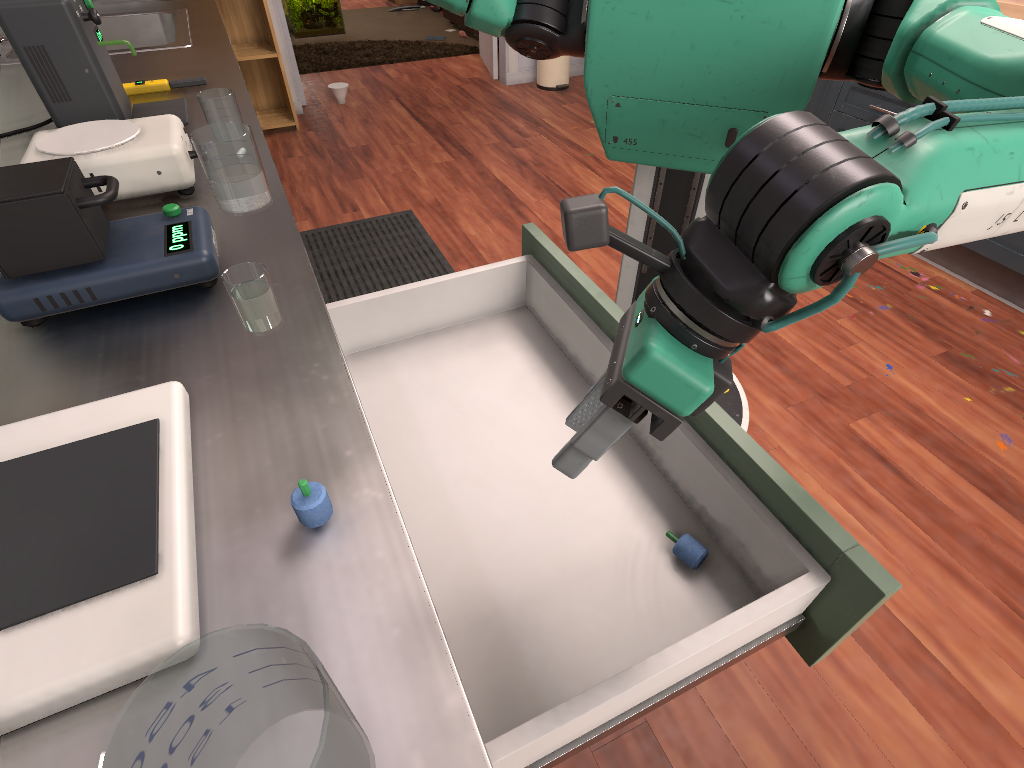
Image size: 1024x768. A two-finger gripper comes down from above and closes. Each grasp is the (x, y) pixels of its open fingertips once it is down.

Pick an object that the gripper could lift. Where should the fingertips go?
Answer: [[281, 525], [344, 494]]

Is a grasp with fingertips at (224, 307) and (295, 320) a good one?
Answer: Yes

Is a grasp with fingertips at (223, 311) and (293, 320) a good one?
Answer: Yes

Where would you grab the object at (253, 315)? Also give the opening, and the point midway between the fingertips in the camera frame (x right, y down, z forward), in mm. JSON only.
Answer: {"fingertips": [[229, 322], [290, 305]], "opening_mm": 59, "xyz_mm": [-250, -70, 540]}

